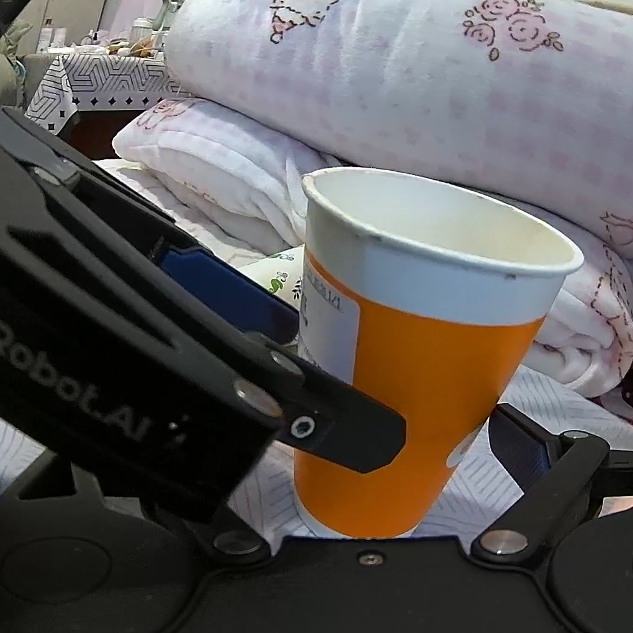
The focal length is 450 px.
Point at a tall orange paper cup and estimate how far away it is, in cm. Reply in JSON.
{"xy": [432, 285], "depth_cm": 9.3}
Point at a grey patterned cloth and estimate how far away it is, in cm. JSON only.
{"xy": [77, 81], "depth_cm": 80.3}
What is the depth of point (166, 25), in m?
1.158
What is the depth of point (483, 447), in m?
0.253
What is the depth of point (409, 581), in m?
0.050
